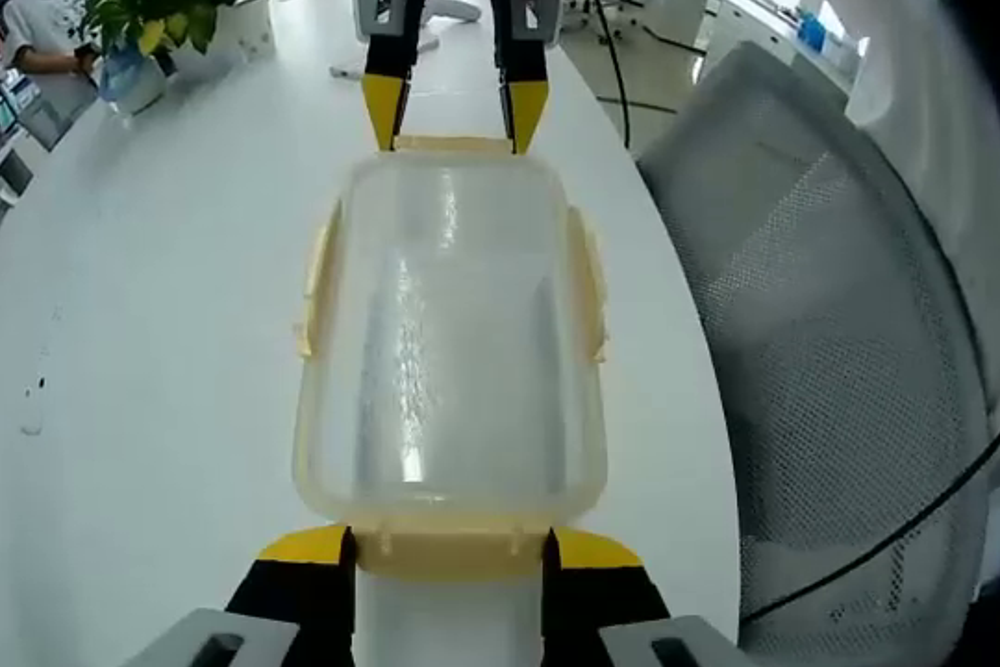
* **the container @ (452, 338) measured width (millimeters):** 106
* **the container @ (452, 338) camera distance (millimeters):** 192
